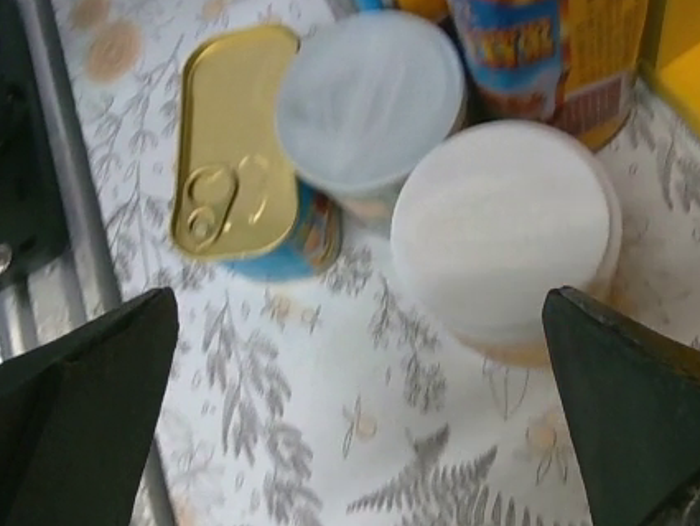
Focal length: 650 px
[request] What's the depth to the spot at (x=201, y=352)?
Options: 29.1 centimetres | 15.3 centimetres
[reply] 29.1 centimetres
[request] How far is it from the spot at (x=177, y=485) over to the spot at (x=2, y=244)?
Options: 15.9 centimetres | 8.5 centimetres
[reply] 15.9 centimetres
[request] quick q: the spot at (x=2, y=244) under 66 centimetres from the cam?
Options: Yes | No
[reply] Yes
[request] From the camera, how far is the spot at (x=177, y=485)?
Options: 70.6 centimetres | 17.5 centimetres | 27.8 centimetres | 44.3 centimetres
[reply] 27.8 centimetres
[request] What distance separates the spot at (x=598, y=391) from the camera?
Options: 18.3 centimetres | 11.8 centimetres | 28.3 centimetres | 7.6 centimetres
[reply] 11.8 centimetres
